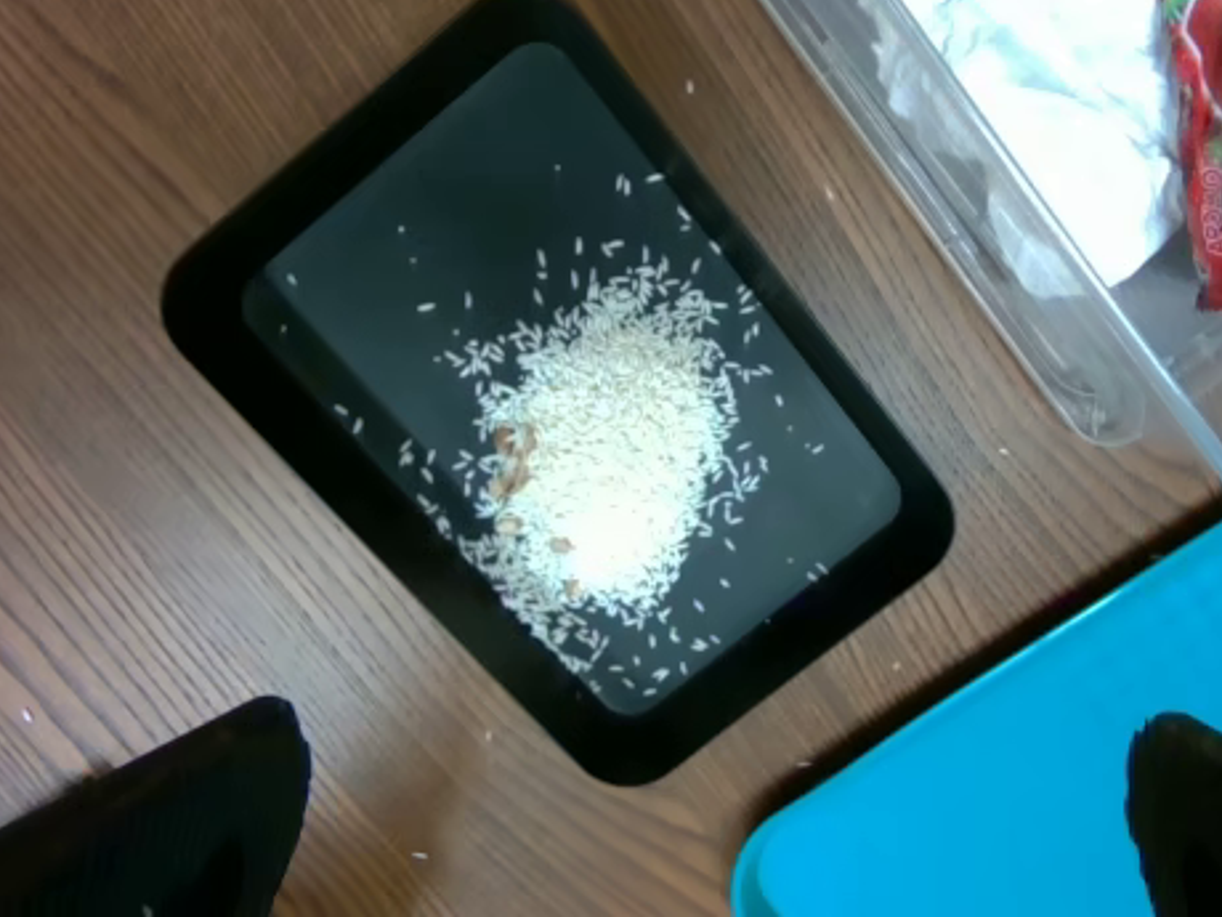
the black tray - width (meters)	0.208
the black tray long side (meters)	0.298
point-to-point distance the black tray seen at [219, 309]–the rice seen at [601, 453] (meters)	0.163
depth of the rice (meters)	0.368
